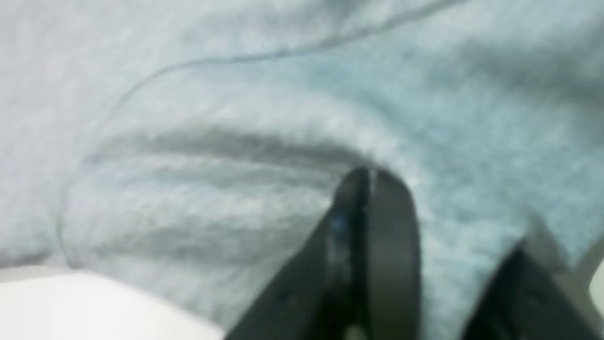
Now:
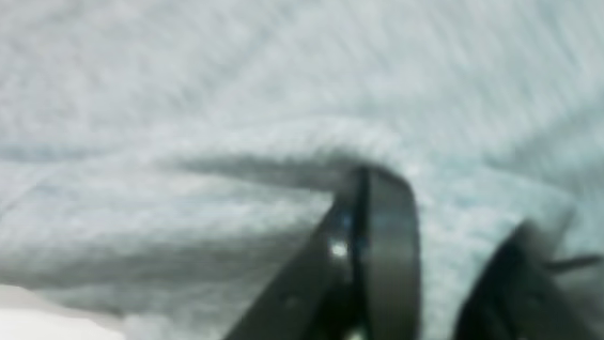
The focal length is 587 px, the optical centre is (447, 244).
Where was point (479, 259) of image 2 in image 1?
moved
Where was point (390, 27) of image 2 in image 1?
out of view
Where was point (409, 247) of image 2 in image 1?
moved
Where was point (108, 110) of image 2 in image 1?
out of view
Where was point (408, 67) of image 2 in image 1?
out of view
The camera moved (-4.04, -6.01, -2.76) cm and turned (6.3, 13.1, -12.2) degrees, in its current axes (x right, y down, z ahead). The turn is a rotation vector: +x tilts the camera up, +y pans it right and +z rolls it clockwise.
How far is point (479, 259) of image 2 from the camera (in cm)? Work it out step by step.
Match in image 1: it moved, so can't triangulate
Depth by eye ≈ 9.6 cm
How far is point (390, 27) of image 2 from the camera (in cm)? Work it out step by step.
Match in image 1: out of view, so can't triangulate
Depth by eye ≈ 18.4 cm
